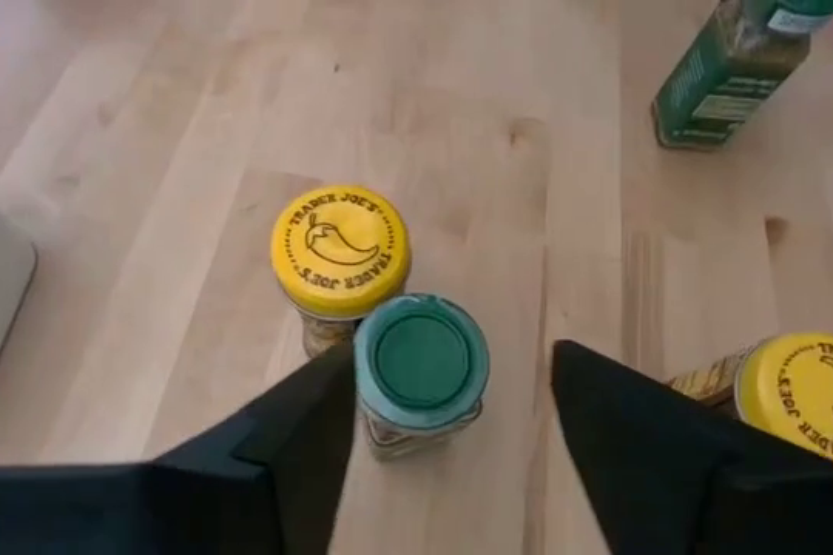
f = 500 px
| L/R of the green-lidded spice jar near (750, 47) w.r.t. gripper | Right |
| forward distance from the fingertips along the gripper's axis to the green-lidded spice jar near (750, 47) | 19.5 cm |
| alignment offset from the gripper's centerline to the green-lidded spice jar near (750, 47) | Right 17.4 cm, up 8.4 cm |
